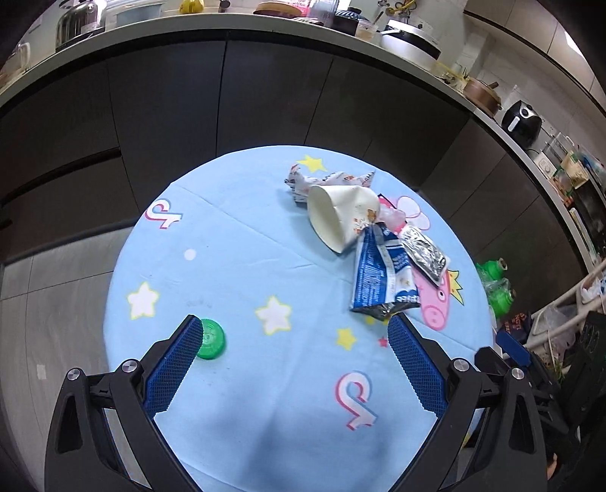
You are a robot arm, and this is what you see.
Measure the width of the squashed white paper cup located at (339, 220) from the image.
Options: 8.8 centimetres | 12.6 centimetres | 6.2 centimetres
8.8 centimetres
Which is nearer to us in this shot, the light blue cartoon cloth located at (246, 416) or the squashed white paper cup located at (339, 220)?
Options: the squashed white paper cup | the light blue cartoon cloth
the light blue cartoon cloth
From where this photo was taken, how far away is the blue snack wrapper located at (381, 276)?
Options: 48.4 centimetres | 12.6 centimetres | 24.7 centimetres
24.7 centimetres
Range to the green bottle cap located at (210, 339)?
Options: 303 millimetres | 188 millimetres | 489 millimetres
188 millimetres
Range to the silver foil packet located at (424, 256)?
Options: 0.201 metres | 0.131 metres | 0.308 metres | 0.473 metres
0.308 metres
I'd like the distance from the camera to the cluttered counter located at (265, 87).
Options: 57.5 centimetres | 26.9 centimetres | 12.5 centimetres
57.5 centimetres
